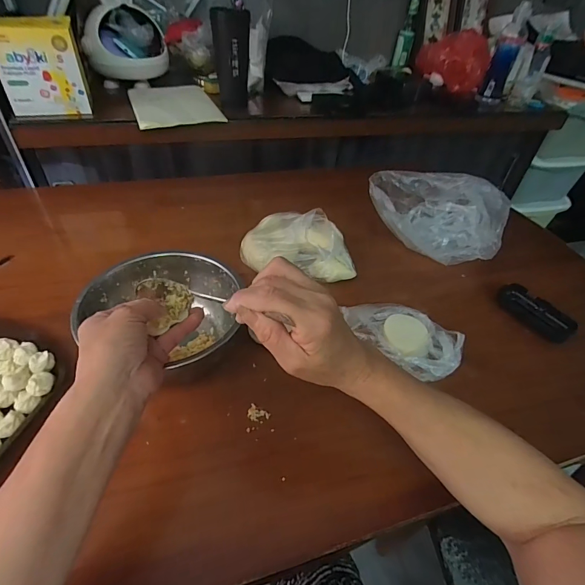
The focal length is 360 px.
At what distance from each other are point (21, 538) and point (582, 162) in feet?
5.847

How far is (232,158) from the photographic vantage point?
0.918m

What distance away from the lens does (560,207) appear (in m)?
1.515

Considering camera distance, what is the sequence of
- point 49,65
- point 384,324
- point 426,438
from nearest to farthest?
1. point 426,438
2. point 384,324
3. point 49,65

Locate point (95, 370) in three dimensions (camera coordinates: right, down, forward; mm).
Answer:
(-146, 58, 268)

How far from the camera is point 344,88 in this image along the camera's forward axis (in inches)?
39.10

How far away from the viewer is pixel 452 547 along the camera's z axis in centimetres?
66.1

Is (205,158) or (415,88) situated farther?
(415,88)

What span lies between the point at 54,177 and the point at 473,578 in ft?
3.827

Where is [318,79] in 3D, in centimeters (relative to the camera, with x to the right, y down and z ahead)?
(6.9, -57.4, 97.5)

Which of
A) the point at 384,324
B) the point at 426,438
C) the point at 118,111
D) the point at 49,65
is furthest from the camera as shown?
the point at 118,111

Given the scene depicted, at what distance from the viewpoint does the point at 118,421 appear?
269mm

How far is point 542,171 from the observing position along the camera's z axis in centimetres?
137.9

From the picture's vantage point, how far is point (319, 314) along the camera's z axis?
264 millimetres

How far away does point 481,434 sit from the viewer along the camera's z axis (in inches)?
11.82

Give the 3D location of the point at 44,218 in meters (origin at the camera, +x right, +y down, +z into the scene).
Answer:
(-0.603, -0.179, 0.879)

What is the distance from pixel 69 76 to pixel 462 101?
1009mm

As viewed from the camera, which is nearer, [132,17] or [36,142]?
[36,142]

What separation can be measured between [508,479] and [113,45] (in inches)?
43.21

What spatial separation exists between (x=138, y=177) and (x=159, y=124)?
0.178 metres

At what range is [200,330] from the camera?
495 millimetres

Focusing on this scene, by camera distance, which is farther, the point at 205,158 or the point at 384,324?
the point at 205,158

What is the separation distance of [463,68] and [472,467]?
3.789 feet
